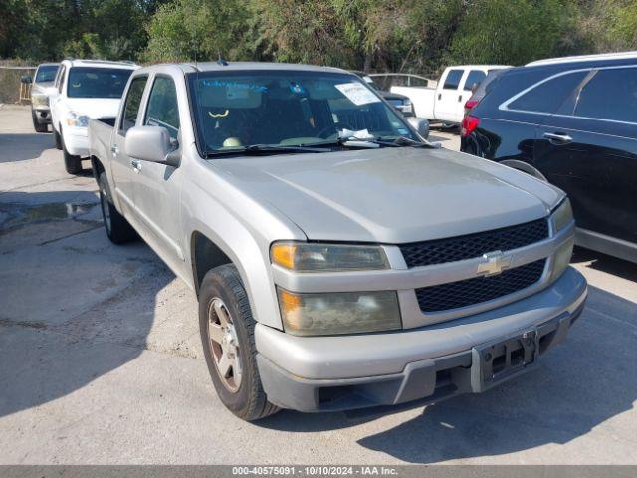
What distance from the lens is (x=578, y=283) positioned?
3.20m

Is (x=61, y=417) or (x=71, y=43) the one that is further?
(x=71, y=43)

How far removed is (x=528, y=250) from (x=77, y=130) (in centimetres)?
838

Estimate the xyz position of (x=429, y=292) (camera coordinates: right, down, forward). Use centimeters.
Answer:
(49, 23, 264)

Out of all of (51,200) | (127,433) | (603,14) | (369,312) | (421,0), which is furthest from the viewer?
(603,14)

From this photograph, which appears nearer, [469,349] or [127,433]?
[469,349]

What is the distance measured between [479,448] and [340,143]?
201 centimetres

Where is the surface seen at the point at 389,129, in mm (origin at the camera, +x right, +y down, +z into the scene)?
(508, -778, 4273)

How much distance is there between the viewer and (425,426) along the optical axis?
124 inches

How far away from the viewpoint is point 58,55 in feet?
115

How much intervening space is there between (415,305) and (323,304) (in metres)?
0.40

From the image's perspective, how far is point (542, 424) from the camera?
3.15 m

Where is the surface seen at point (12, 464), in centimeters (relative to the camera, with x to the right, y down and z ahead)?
(-148, 109, 290)

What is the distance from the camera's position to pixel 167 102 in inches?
166

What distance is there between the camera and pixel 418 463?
287cm

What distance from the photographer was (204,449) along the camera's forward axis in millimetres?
2984

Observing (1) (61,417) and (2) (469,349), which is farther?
(1) (61,417)

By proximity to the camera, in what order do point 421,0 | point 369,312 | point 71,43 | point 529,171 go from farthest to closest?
point 71,43
point 421,0
point 529,171
point 369,312

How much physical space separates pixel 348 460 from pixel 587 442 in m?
1.21

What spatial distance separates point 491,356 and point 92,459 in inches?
77.7

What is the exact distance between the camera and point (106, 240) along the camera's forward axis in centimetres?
645

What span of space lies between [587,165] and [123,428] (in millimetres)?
4120

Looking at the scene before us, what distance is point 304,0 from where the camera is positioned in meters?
22.4
